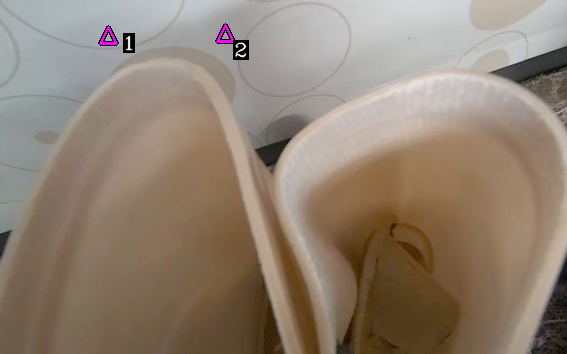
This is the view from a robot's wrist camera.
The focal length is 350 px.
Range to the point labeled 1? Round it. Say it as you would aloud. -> Twenty-five centimetres
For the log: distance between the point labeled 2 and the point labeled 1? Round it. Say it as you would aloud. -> Eight centimetres
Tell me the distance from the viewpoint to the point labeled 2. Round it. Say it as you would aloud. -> Twenty-seven centimetres
